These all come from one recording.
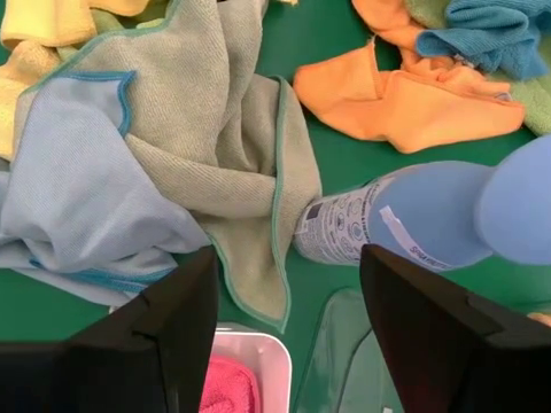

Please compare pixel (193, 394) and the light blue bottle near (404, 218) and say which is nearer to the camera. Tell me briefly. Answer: The closer one is pixel (193, 394).
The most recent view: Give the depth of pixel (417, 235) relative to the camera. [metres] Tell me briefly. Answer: Somewhere near 0.187 metres.
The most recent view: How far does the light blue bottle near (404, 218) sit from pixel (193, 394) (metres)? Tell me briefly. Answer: 0.141 metres or so.
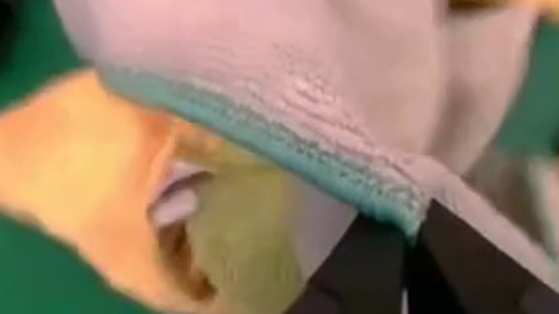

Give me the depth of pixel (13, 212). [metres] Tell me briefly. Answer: Close to 0.371 metres.
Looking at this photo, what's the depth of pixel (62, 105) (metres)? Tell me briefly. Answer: Roughly 0.362 metres.
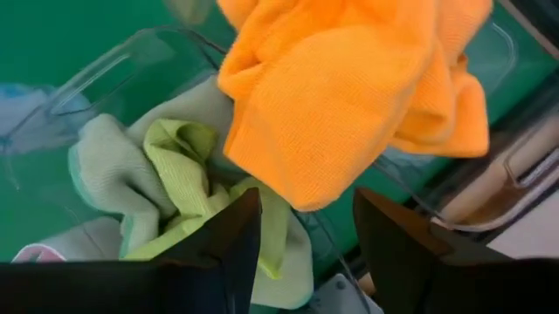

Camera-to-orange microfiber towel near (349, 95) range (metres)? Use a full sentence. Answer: The camera is 0.146 metres from the orange microfiber towel near (349, 95).
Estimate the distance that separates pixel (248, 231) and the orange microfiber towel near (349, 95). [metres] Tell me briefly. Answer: It comes to 0.096 metres.
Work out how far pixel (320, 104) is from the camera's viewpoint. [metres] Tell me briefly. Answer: Pixel (320, 104) sits about 0.149 metres away.
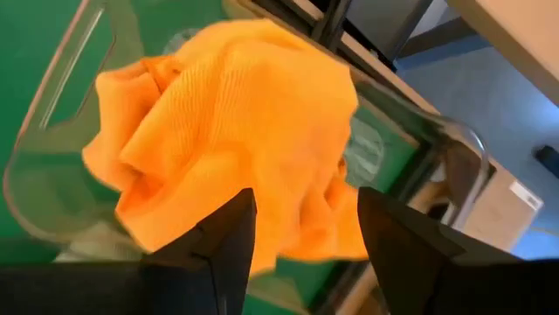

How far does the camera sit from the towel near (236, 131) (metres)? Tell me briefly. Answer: 0.143 metres.
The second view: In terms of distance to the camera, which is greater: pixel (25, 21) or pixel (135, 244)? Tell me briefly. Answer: I think pixel (25, 21).
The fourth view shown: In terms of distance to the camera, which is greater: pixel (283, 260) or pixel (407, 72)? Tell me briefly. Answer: Pixel (407, 72), I'd say.
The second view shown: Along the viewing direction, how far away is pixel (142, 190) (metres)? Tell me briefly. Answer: Pixel (142, 190) sits about 0.333 metres away.
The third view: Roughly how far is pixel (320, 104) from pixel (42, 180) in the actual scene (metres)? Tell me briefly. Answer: I'd say 0.344 metres.
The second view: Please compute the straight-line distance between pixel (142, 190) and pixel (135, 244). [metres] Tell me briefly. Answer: Best guess: 0.027 metres.
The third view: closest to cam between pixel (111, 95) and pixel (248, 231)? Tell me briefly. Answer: Going with pixel (248, 231).
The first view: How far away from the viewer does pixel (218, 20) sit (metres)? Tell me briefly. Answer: That's 0.267 metres.
